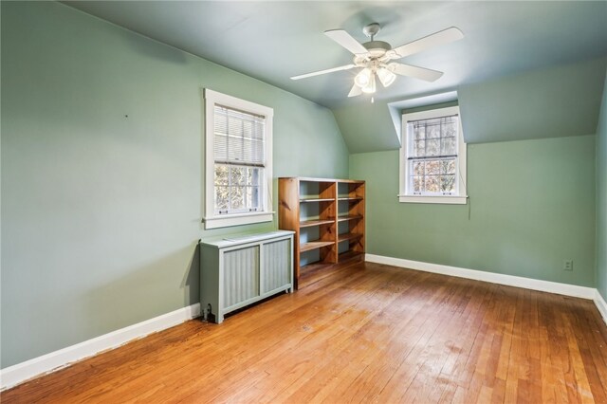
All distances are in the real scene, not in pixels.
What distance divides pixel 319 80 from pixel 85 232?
294cm

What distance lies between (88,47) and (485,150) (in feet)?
15.5

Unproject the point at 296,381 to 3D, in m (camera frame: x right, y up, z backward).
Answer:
(-0.05, -1.22, -2.06)

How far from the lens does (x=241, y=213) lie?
3.59 m

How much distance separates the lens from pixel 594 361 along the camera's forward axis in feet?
7.53

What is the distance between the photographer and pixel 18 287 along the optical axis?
208cm

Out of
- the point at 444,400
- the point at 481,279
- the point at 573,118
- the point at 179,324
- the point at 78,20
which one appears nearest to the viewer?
the point at 444,400

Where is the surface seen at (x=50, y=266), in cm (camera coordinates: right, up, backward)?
(-185, -48, -221)

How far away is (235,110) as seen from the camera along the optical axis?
355cm

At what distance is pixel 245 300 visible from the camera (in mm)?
3203

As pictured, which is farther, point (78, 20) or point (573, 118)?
point (573, 118)

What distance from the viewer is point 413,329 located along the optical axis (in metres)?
2.83

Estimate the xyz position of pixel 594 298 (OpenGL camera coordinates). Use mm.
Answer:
(3432, -1137, -3566)

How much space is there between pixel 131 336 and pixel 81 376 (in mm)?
504

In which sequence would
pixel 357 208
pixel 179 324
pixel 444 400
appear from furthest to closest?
1. pixel 357 208
2. pixel 179 324
3. pixel 444 400

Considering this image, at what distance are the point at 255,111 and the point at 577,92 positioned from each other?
366 cm

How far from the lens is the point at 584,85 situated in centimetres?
328

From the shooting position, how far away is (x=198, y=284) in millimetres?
3168

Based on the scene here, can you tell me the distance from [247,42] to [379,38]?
47.1 inches

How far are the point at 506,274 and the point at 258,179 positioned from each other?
11.9 feet

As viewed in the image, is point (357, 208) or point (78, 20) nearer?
point (78, 20)

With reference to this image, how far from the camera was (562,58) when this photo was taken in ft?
9.90

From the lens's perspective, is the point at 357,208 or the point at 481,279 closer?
the point at 481,279
